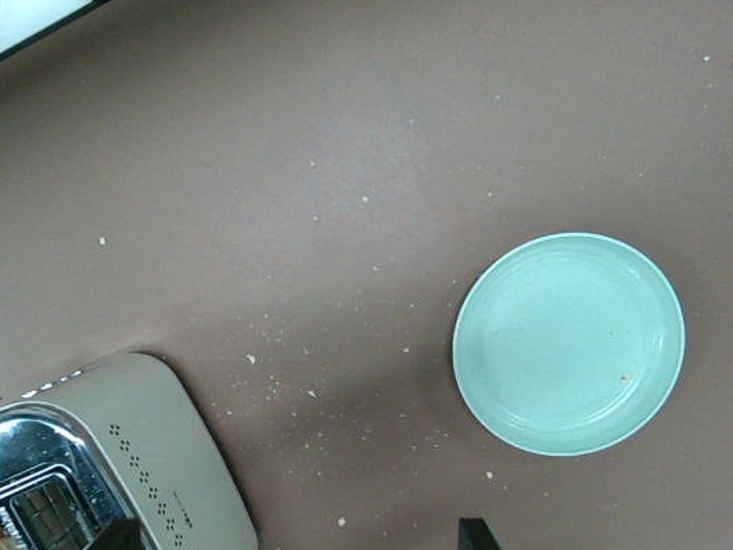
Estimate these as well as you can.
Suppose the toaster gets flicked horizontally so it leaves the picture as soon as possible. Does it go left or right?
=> left
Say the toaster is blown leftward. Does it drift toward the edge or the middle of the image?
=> the edge
